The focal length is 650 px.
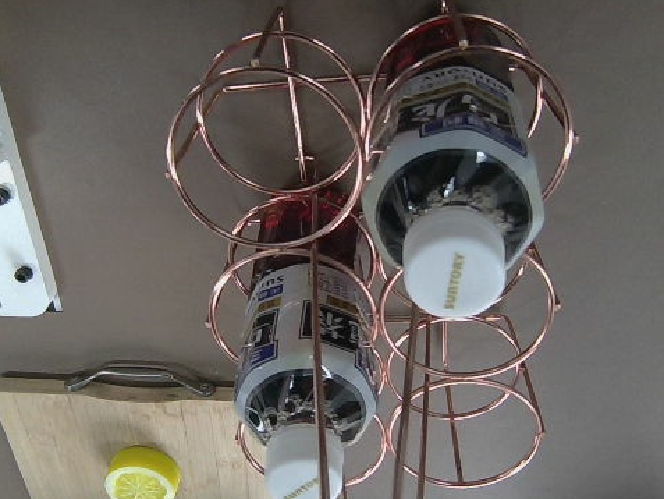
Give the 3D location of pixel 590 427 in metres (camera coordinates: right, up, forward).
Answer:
(0.210, -0.144, 0.519)

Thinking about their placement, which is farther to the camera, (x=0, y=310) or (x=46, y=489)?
(x=46, y=489)

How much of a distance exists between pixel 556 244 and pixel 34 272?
1.183ft

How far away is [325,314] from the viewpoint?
31.9 centimetres

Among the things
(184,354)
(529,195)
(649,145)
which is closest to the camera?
(529,195)

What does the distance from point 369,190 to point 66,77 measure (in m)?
0.23

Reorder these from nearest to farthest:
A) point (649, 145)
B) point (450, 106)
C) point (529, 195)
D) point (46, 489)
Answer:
point (529, 195) → point (450, 106) → point (649, 145) → point (46, 489)

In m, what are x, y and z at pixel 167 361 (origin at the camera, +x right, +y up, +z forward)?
(-0.130, -0.089, 0.511)

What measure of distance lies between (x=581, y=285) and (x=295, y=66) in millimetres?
244

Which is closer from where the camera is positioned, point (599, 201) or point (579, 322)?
point (599, 201)

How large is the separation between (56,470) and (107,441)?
7.3 centimetres

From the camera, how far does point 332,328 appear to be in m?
0.31

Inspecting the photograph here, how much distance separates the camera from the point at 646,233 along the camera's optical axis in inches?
16.79

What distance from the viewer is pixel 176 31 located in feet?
1.24

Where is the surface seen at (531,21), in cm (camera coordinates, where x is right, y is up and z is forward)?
(11.0, 12.6, 36.4)

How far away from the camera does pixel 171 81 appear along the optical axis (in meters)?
0.39

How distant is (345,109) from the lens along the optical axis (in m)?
0.37

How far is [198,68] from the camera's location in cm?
38.8

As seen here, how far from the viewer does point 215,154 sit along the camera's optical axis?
39.9cm

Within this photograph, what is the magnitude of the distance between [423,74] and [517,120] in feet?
0.17

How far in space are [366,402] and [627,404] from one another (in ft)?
0.99

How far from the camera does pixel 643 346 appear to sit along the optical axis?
0.47m

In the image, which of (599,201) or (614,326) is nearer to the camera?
(599,201)
